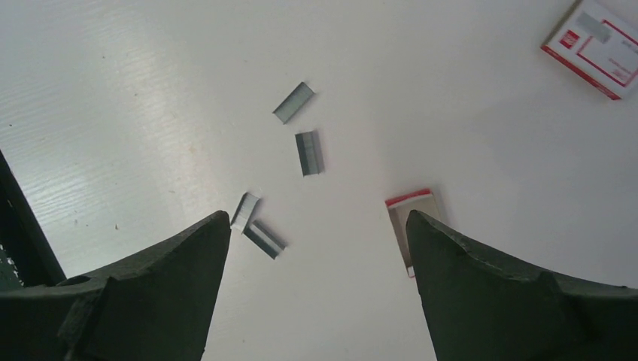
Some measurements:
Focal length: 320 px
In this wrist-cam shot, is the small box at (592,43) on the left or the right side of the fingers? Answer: right
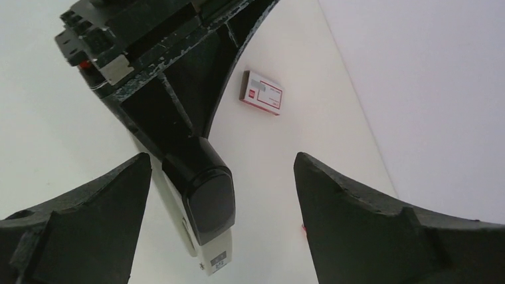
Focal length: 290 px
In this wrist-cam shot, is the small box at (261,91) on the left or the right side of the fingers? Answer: right
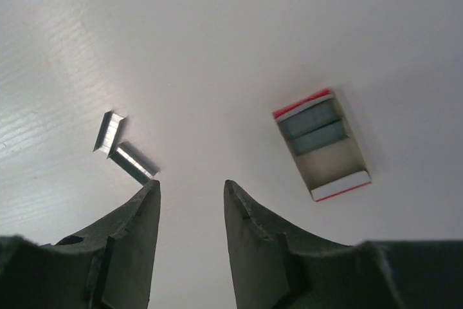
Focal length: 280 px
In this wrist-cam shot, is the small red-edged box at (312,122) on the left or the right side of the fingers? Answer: right
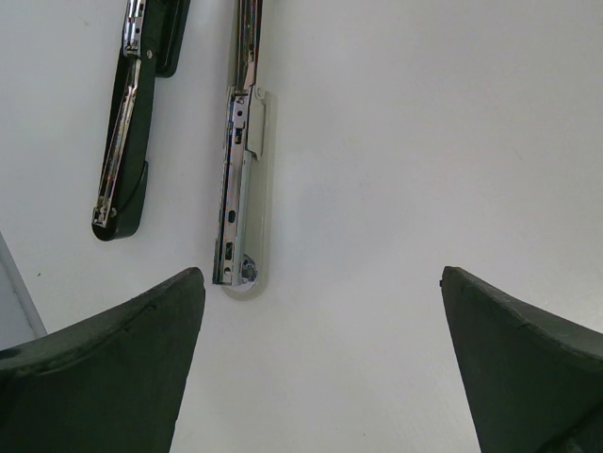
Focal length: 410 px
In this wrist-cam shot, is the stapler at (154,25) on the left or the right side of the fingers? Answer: left
